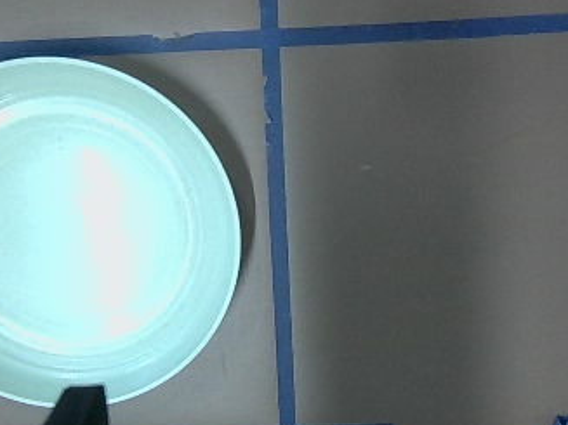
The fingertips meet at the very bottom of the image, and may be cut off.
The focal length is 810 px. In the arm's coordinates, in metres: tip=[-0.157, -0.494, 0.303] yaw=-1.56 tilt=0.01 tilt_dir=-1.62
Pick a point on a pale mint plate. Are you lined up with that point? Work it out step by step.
Pale mint plate: pixel (59, 219)
Going straight down, the gripper lands at: (318, 169)
Error right in the picture ≈ -0.145 m
Error up in the picture ≈ -0.024 m
Picture right, in the arm's axes = (cos(yaw), sin(yaw)) = (cos(-1.56), sin(-1.56)) = (0.011, -1.000)
Picture up, in the arm's axes = (-sin(yaw), cos(yaw)) = (1.000, 0.011)
Move = error right * picture right + error up * picture up = -0.145 * (0.011, -1.000) + (-0.024) * (1.000, 0.011) = (-0.026, 0.145) m
Goal = tip + move = (-0.157, -0.494) + (-0.026, 0.145) = (-0.183, -0.349) m
Distance to move = sqrt((-0.026)^2 + 0.145^2) = 0.147 m
Lined up (within 0.02 m)? 0.147 >= 0.02, so no
